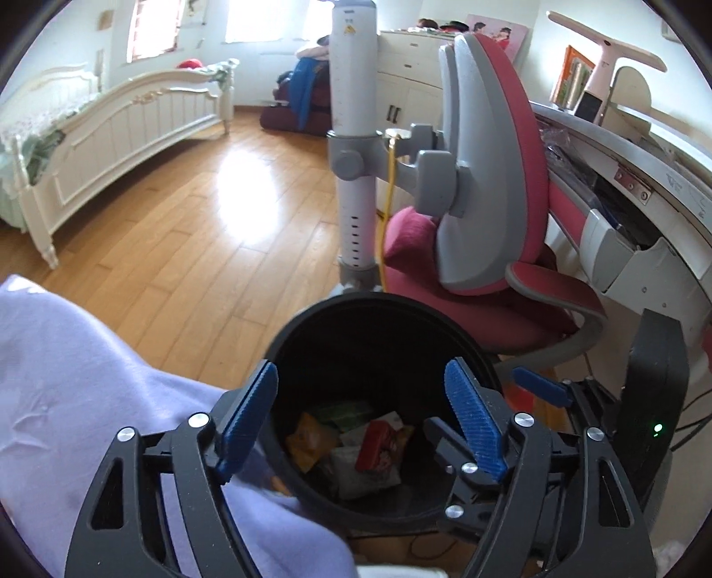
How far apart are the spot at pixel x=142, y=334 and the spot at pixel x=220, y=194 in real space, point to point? 85.5 centimeters.
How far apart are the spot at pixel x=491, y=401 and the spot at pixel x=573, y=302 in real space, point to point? 27.9 centimeters.
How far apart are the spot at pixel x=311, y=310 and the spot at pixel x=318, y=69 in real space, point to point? 223.1 centimeters.
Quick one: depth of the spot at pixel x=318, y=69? 159.1 centimeters.
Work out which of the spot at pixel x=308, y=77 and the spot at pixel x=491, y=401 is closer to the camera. The spot at pixel x=491, y=401.
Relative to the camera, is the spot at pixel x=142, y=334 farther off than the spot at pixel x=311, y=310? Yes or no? Yes.
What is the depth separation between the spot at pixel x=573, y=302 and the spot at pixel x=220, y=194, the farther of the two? 95.4 centimeters.
